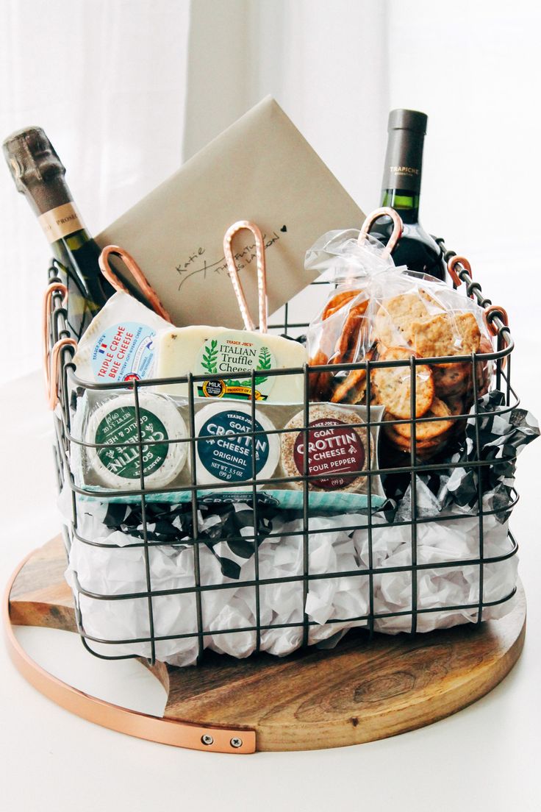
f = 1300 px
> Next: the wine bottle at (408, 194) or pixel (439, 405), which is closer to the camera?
pixel (439, 405)
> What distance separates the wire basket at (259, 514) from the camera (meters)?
0.844 m
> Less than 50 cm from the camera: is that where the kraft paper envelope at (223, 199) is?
nope
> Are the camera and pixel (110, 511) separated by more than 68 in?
nope
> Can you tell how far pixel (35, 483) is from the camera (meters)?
1.247 m
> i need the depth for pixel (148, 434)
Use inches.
32.1 in
